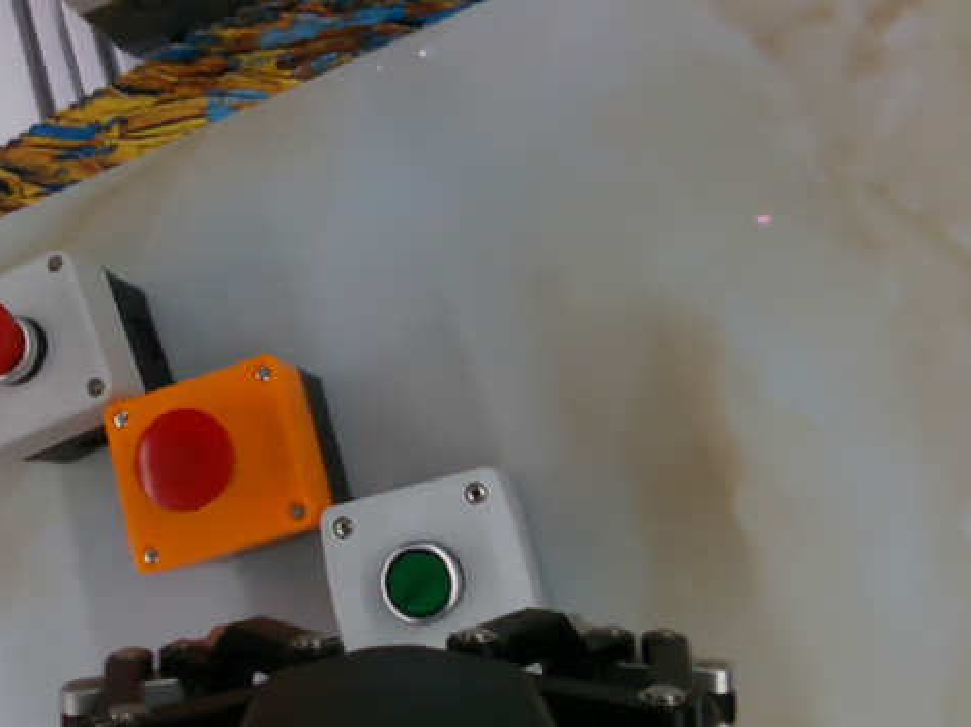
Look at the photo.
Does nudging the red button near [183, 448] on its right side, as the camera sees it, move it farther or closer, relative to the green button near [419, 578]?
farther

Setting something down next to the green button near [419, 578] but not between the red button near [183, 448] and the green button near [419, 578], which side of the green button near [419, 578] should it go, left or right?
right

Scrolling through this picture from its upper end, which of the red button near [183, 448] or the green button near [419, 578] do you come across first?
the red button

